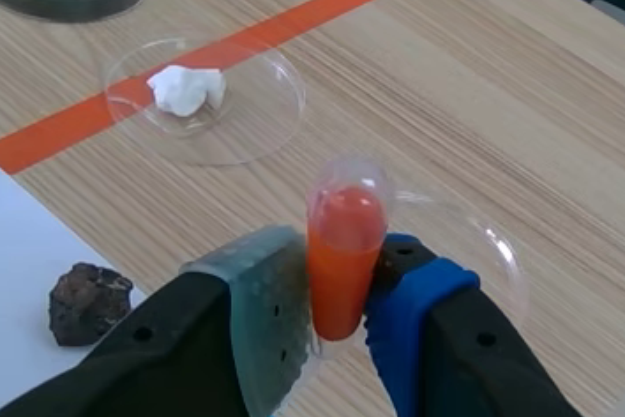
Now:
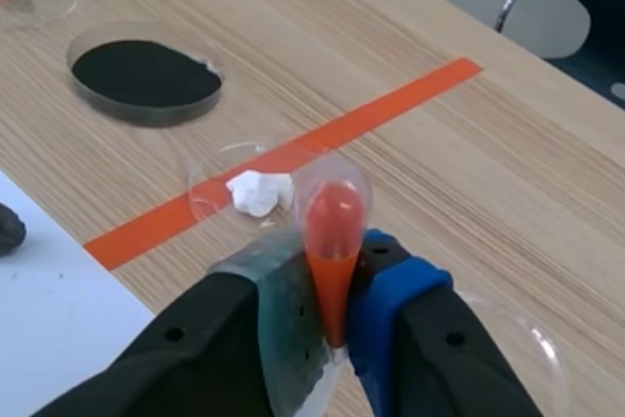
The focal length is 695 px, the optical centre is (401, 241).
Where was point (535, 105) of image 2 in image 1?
[499, 2]
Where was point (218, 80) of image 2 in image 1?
out of view
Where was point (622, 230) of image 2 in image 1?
[590, 131]
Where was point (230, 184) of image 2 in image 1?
[151, 81]
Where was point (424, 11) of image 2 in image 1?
out of view
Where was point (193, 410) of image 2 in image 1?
on the gripper
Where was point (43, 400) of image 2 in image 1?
out of view
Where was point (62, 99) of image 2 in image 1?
out of view
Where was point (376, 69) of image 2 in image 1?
out of view
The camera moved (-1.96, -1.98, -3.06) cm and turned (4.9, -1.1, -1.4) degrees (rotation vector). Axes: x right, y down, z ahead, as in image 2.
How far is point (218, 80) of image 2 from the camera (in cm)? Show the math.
In image 1: out of view, so can't triangulate
Estimated depth ≈ 42.2 cm
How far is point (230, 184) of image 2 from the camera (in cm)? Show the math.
In image 1: (151, 81)
Lens distortion: small
Corrected for the turn = (151, 81) rotated by (-4.9, 1.1, 1.4) degrees = (173, 138)
Parallax in x = 173 - 230 = -57 px
Pixels from centre = 173 - 401 = -228 px
Depth = (focal length × move right - pixels from centre × move ahead) / parallax = (695 × (-1.96) - (-228) × (-3.06)) / (-57) = (-1362.2 - 697.68) / (-57) = -2059.88 / (-57) = 36.1 cm
